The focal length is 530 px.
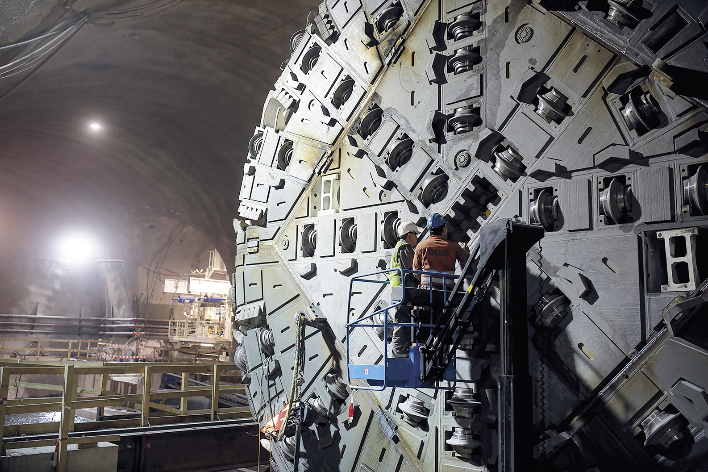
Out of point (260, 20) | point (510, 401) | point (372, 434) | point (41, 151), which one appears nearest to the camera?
point (510, 401)

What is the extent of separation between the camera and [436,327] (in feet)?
16.1

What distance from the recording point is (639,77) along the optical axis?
15.4 ft

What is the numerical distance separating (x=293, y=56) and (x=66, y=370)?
19.9 ft

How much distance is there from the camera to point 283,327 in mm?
8375

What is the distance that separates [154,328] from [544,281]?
72.1ft

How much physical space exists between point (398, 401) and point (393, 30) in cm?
478

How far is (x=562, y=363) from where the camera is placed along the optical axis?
493 cm

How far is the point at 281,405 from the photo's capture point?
8.32 meters

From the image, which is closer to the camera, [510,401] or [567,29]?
[510,401]

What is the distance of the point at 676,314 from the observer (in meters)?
4.13

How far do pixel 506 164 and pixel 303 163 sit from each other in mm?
3809

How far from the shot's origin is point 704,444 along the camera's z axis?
3.99 m

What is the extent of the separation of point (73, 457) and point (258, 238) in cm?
425

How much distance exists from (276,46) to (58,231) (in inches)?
644

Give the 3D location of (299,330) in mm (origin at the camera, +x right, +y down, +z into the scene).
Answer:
(-786, 1372, 7668)

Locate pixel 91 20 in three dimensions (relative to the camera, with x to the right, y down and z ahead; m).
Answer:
(-5.20, -4.26, 10.48)

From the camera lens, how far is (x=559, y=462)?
4.71 m

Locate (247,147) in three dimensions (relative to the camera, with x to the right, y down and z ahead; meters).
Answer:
(-3.10, -2.57, 15.39)

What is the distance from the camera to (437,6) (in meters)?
6.46

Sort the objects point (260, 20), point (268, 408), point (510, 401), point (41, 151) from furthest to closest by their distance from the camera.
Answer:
point (41, 151) → point (260, 20) → point (268, 408) → point (510, 401)

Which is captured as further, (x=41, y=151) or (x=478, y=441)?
(x=41, y=151)

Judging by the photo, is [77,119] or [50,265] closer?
[77,119]
